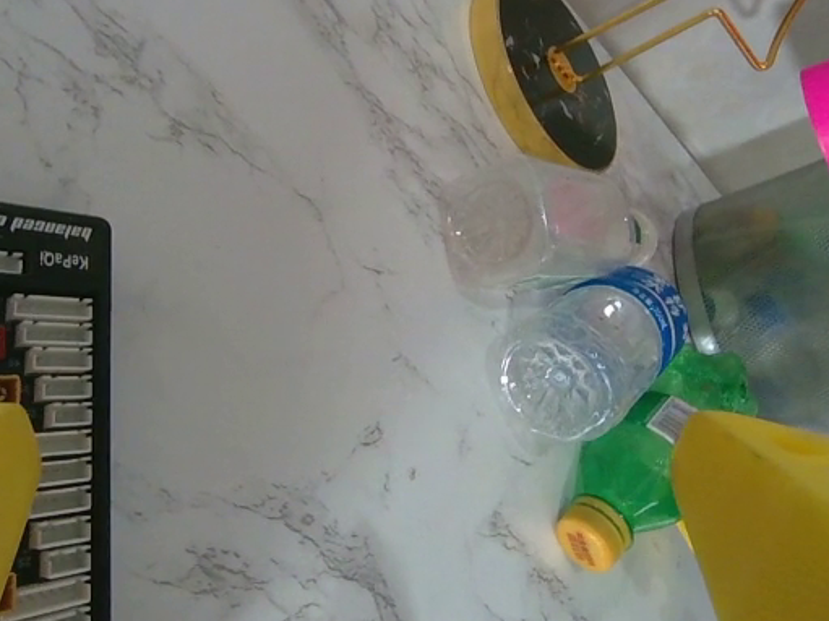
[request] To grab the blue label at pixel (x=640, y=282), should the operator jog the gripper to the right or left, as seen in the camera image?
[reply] Right
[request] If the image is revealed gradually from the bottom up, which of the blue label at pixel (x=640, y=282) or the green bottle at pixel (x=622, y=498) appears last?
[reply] The blue label
